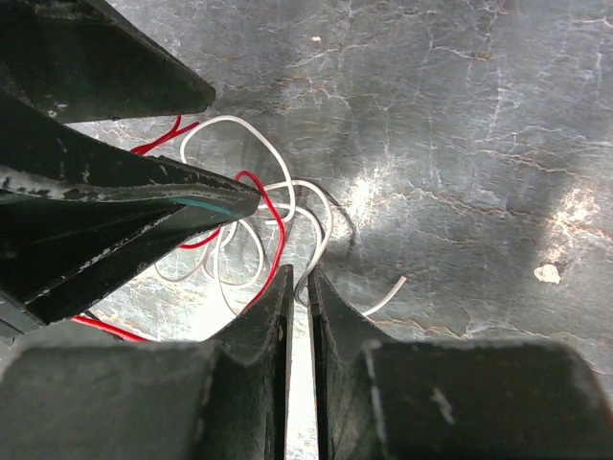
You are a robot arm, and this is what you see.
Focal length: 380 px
Can you tell how far pixel (286, 220) is from the camera, in millimetres? Digits only. 160
I'm trying to figure out if pixel (160, 131) or pixel (261, 20) is closer to the camera. Which? pixel (261, 20)
Distance, pixel (160, 131) to pixel (451, 95), in millimetres? Digits only. 136
Pixel (408, 328) closer than 86 mm to the lens? No.
Depth-wise, pixel (149, 32) or pixel (451, 95): which comes first? pixel (451, 95)
